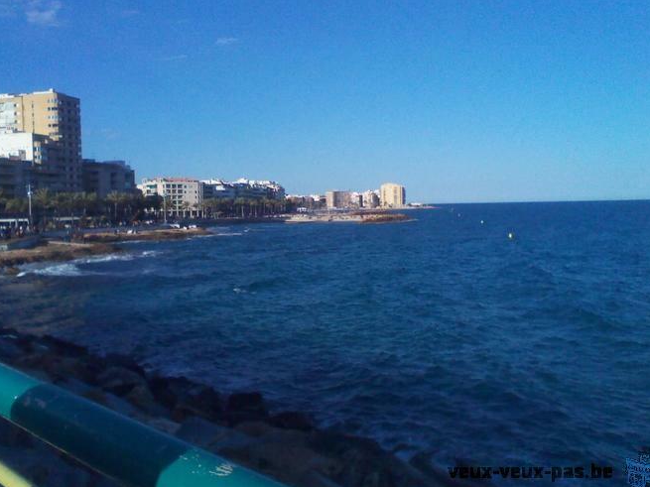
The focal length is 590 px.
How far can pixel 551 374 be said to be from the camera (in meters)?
13.8

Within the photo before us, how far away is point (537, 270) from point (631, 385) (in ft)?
80.5

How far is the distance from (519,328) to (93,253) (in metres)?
40.6

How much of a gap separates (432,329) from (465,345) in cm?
232

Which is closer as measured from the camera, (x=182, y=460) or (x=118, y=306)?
(x=182, y=460)

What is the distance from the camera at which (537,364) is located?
14725mm

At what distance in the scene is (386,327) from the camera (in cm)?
1917

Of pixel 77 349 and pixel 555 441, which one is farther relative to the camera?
pixel 77 349

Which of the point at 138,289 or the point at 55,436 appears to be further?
the point at 138,289

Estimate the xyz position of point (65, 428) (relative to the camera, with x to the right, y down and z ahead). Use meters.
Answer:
(-0.60, 0.43, 1.35)

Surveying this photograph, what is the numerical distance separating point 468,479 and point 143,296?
71.7 ft

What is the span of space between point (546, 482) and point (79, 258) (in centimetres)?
4495

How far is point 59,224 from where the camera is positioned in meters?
74.7

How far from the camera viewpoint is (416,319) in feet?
68.0

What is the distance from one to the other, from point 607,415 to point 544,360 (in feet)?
13.3

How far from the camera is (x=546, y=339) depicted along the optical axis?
17.8 metres

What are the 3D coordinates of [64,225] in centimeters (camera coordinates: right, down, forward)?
(-3418, -233, 7708)

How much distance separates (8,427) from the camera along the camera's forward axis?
5041 millimetres

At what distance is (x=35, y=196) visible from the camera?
70581mm

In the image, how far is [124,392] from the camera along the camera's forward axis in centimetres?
1085

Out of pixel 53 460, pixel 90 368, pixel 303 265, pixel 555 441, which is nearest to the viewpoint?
pixel 53 460

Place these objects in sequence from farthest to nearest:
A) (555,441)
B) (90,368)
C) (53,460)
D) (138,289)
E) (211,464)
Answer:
(138,289), (90,368), (555,441), (53,460), (211,464)

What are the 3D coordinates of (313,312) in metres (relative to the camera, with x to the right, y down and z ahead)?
(-0.45, 2.66, 22.46)
